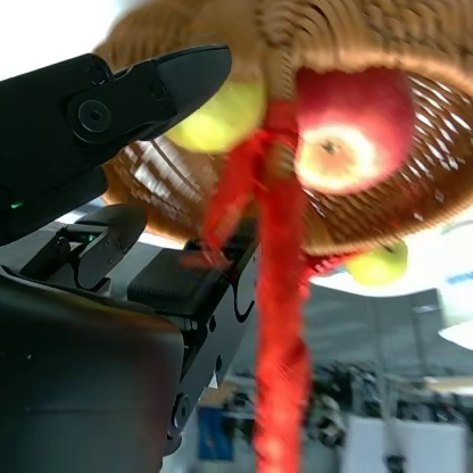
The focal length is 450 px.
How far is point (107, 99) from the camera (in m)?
0.090
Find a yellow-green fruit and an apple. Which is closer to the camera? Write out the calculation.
Yellow-green fruit: at (233, 111), depth ≈ 14.7 cm
Apple: at (378, 267), depth ≈ 39.6 cm
Compare the depths: 14.7 < 39.6
Closer to the camera: yellow-green fruit
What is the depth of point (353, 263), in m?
0.410
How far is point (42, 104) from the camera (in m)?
0.082
